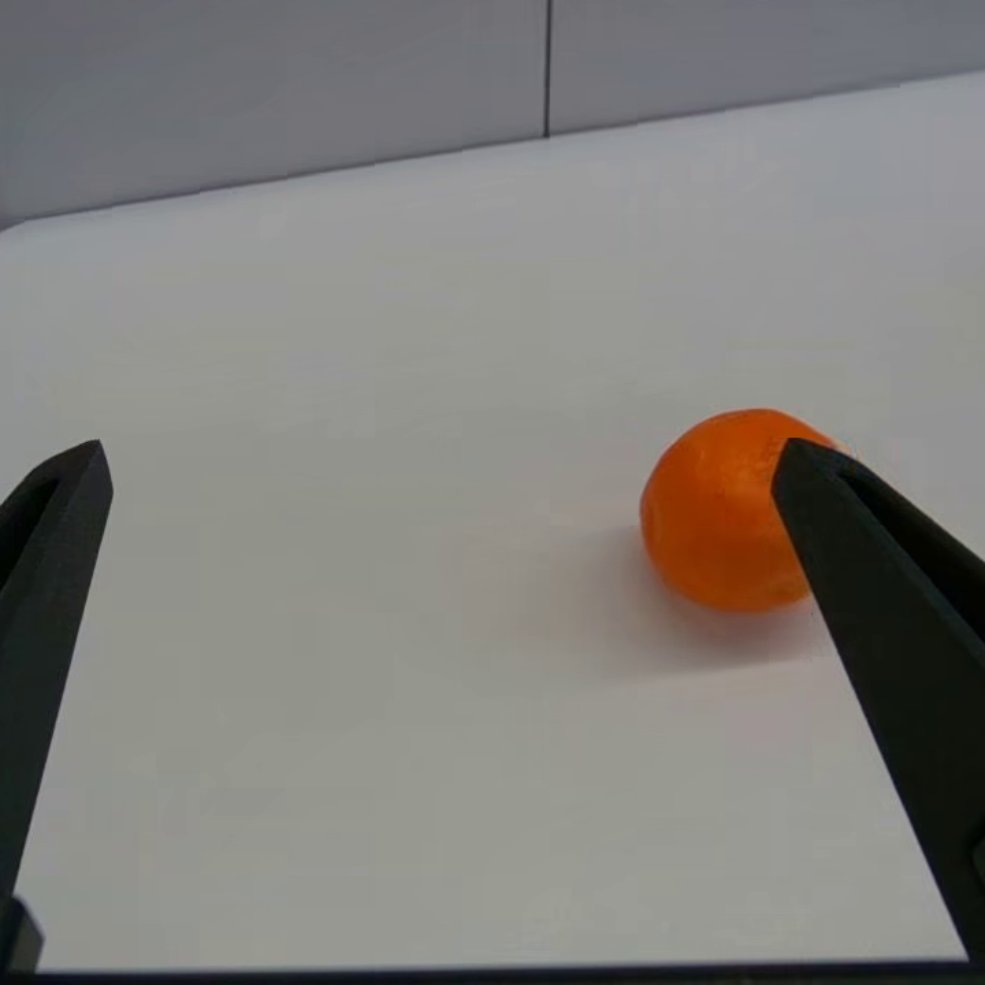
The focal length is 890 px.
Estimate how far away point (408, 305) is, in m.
0.503
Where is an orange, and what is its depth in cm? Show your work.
Pixel: (718, 545)
Edges: (713, 606), (748, 410)
Apparent size = √((748 − 713)² + (606 − 410)²) = 199 px
Real size ≈ 7.3 cm
Depth = focal length × real size ÷ apparent size = 890 × 7.3 ÷ 199 = 32.6 cm
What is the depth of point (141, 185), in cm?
60.6
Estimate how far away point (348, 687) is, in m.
0.350
